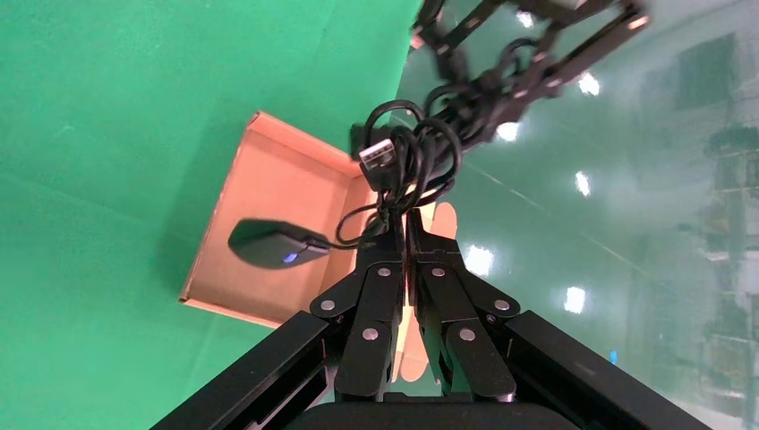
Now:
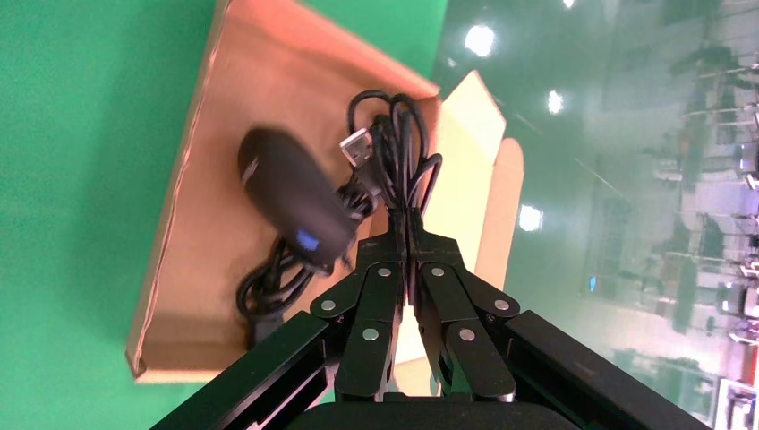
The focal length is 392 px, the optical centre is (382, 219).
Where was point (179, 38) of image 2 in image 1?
[231, 144]
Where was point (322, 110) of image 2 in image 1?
[308, 180]
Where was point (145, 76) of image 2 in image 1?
[212, 162]
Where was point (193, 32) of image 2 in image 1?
[238, 140]
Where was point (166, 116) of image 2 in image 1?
[220, 182]
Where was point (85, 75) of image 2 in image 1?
[185, 162]
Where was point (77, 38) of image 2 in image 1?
[184, 146]
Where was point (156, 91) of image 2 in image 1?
[217, 170]
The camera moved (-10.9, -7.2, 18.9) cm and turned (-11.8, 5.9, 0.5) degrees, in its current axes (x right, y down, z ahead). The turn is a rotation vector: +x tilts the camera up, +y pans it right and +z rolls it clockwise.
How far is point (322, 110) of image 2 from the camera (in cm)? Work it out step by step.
In image 1: (308, 180)
Lens distortion: small
With the camera's turn undone = (308, 180) rotated by (11.8, -5.9, -0.5) degrees = (260, 94)
Disparity in x = 260 - 322 = -62 px
Pixels from centre = 260 - 382 = -122 px
Depth = (focal length · move right - pixels from centre · move ahead) / disparity = (392 · (-10.9) - (-122) · 18.9) / (-62) = (-4272.8 - (-2305.8)) / (-62) = -1967 / (-62) = 31.7 cm
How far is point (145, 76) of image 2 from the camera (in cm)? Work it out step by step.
In image 1: (212, 162)
Lens distortion: small
With the camera's turn undone = (212, 162) rotated by (11.8, -5.9, -0.5) degrees = (149, 72)
Disparity in x = 149 - 145 = 4 px, too small to triangulate
Depth by eye ≈ 23.8 cm
